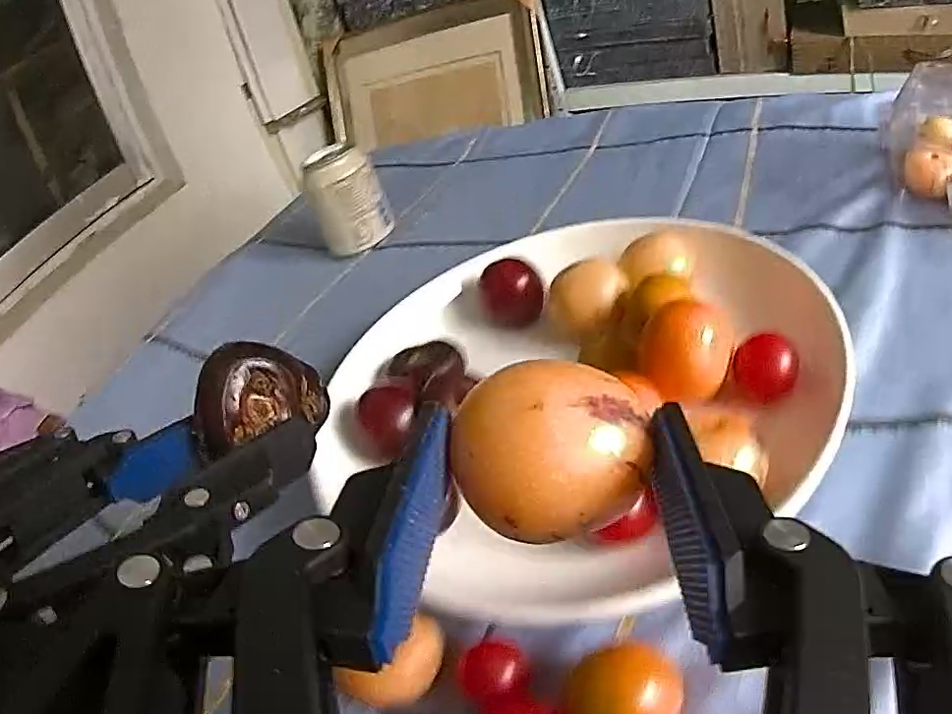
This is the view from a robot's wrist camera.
Q1. With fingers that open to 70 millimetres, is the large pale-orange fruit seen at (549, 450) narrow enough for the gripper to close around it?
[a] Yes
[b] No
A1. a

Q2. Within the camera frame, is the large pale-orange fruit seen at (549, 450) situated up or down from the orange tomato seen at (623, 696)?
[a] up
[b] down
A2. a

